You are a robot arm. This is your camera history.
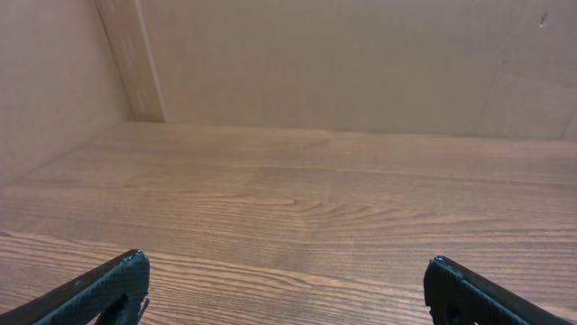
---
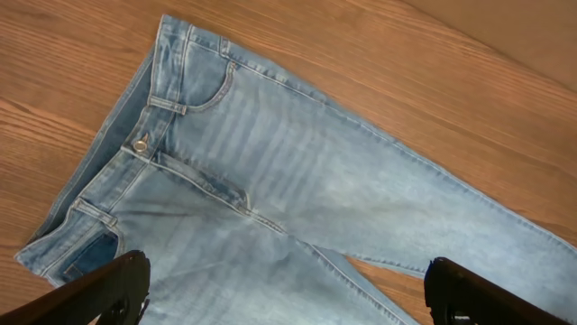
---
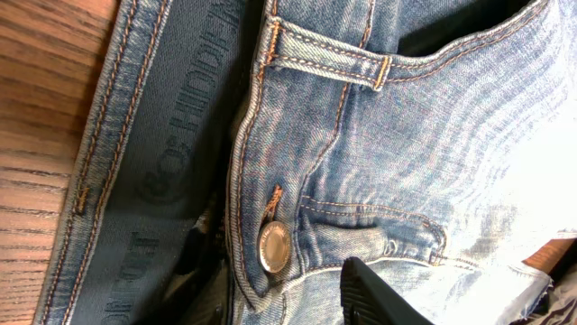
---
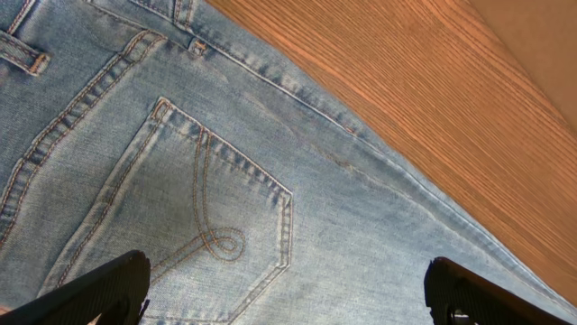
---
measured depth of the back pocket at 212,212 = 228 mm.
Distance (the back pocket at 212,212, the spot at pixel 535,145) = 415 mm.
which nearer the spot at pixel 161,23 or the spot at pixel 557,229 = The spot at pixel 161,23.
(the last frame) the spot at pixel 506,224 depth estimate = 365 mm.
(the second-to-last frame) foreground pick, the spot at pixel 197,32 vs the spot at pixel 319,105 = The spot at pixel 197,32.
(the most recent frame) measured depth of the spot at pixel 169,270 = 219 mm.
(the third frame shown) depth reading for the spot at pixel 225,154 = 107 mm.
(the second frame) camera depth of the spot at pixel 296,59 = 451 mm.
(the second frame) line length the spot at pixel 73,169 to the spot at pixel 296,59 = 346 mm.
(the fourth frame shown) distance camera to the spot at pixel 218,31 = 223 mm.
